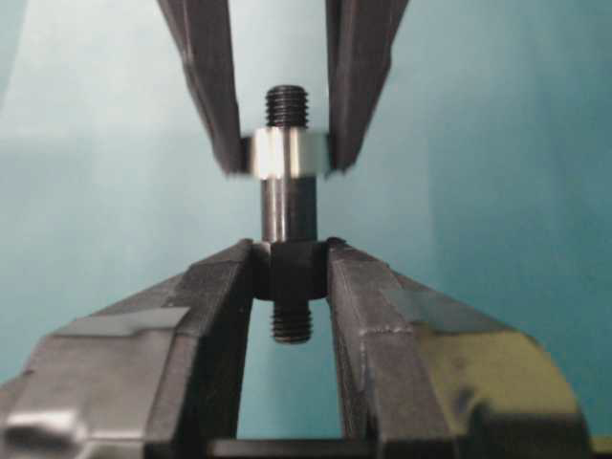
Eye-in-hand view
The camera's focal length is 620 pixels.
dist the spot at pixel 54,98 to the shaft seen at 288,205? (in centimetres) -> ~20 centimetres
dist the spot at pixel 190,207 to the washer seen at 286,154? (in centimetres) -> ~13 centimetres
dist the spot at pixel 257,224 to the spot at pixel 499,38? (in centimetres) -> ~15 centimetres
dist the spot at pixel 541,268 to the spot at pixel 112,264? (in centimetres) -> ~18 centimetres
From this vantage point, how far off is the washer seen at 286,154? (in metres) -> ~0.16 metres
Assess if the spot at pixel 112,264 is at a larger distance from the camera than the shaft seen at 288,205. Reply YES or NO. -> YES
